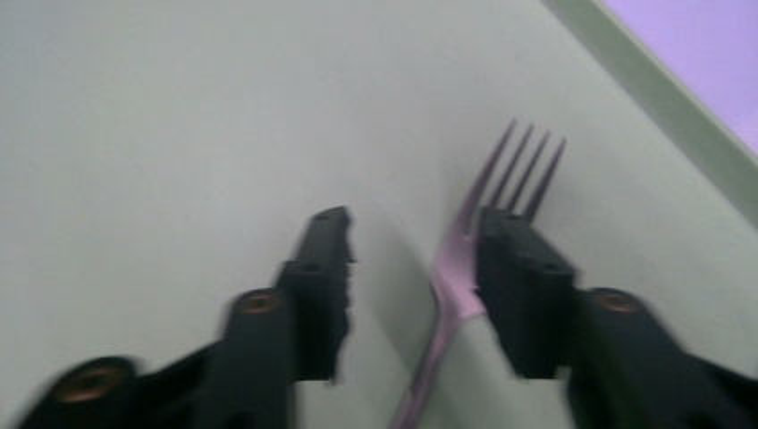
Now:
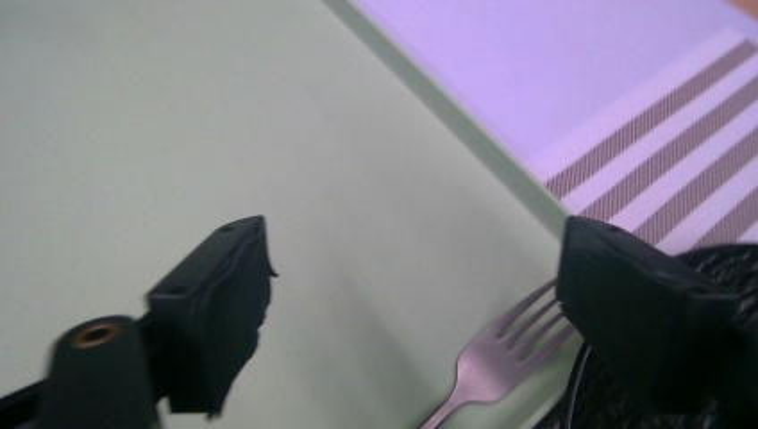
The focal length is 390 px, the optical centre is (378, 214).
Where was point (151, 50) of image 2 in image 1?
out of view
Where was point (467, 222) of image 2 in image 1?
[634, 219]
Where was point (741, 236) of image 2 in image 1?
out of view
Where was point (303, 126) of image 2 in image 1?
[404, 69]
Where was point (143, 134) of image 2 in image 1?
[201, 77]
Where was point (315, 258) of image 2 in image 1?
[423, 257]
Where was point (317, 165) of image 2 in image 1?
[424, 126]
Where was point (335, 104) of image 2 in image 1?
[447, 39]
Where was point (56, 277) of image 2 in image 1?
[109, 261]
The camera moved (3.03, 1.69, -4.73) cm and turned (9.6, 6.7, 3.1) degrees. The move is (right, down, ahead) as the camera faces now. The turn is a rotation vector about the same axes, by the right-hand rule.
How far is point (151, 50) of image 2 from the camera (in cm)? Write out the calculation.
Match in image 1: out of view, so can't triangulate
Estimated depth: about 23.6 cm
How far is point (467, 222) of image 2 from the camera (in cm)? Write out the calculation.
Match in image 1: (634, 219)
Lens distortion: small
Without the rotation = (634, 219) rotated by (-9.6, -6.7, -3.1) degrees = (577, 271)
Parallax in x = 577 - 467 = 110 px
Pixels from centre = 577 - 378 = 199 px
Depth = (focal length * move right - pixels from centre * move ahead) / parallax = (390 * 3.03 - 199 * (-4.73)) / 110 = (1181.7 - (-941.27)) / 110 = 2122.97 / 110 = 19.3 cm
